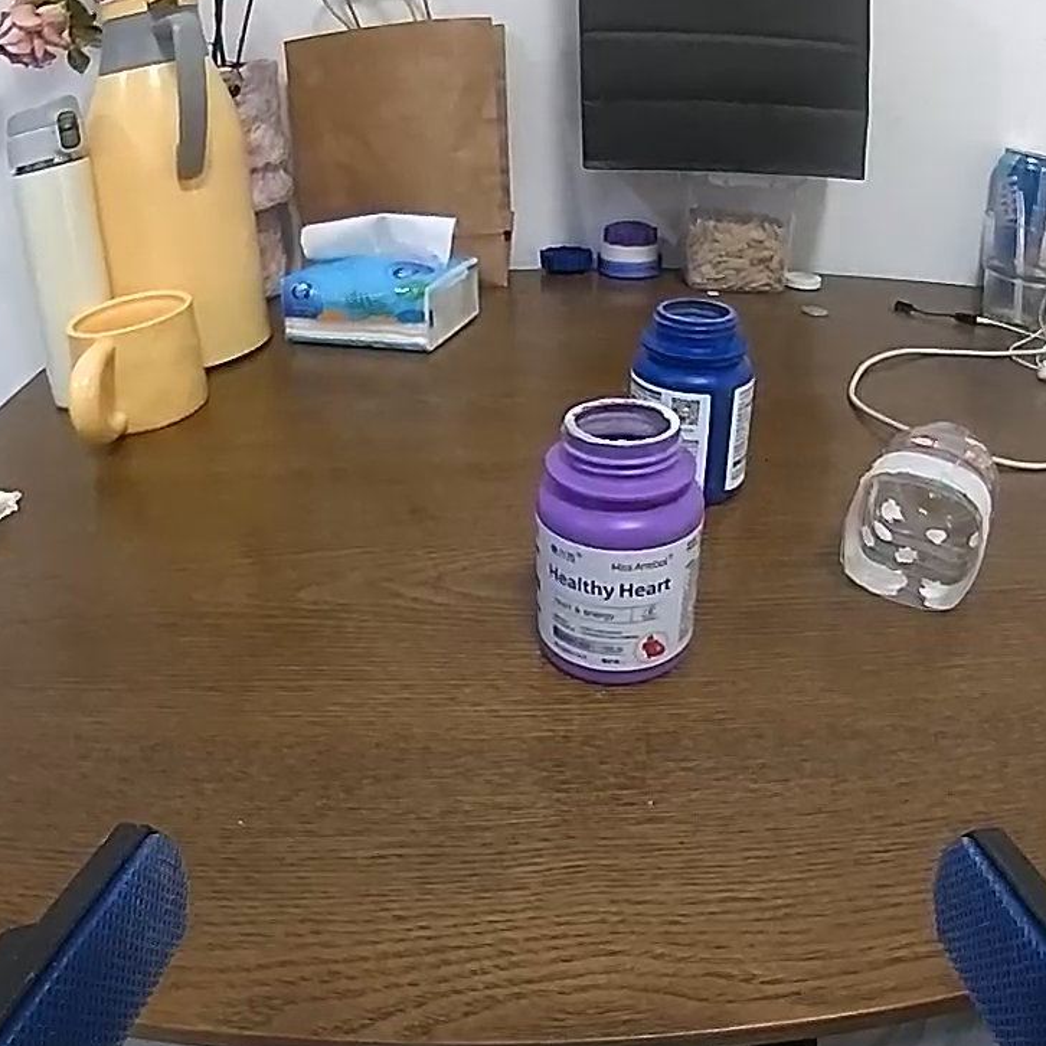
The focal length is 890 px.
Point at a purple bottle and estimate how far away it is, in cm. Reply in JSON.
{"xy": [618, 542], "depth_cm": 31.0}
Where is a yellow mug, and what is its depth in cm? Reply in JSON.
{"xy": [136, 362], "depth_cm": 53.0}
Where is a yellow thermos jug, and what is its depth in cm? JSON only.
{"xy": [172, 179], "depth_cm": 55.7}
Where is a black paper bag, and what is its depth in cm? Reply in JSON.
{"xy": [723, 6], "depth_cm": 63.1}
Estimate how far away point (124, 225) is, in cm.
56.8
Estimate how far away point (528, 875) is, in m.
0.272
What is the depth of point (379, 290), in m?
0.644
